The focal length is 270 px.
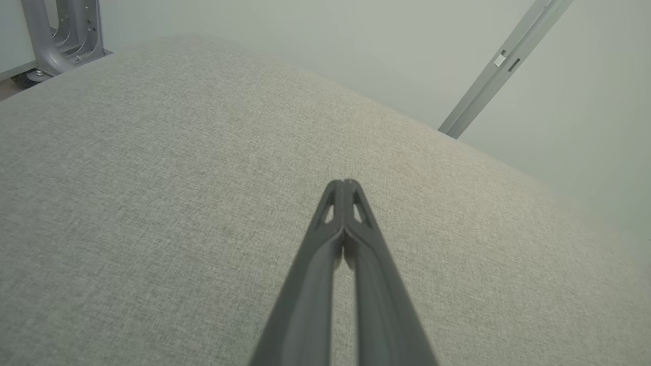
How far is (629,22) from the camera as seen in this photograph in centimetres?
52.1

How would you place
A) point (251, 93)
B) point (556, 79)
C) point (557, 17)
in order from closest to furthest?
point (251, 93), point (557, 17), point (556, 79)

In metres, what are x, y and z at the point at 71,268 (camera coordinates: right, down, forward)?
(-0.133, 0.045, 0.141)

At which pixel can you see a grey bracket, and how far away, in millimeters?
[63,28], 658 millimeters

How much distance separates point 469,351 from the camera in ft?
0.62

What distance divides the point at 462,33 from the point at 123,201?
710 mm

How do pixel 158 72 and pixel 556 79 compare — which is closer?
pixel 158 72

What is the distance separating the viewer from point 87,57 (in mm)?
685

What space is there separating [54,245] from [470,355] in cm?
26.7

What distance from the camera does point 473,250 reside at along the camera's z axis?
0.829 ft

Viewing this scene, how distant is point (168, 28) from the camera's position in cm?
67.4

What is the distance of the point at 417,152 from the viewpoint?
34.5 cm

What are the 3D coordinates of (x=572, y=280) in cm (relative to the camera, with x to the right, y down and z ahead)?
(26.7, 10.7, 27.6)

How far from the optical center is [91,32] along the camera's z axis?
680 millimetres

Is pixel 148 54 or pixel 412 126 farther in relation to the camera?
pixel 412 126

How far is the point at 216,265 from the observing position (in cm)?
16.8

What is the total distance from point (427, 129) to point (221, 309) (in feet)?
1.29

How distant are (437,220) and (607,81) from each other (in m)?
0.75
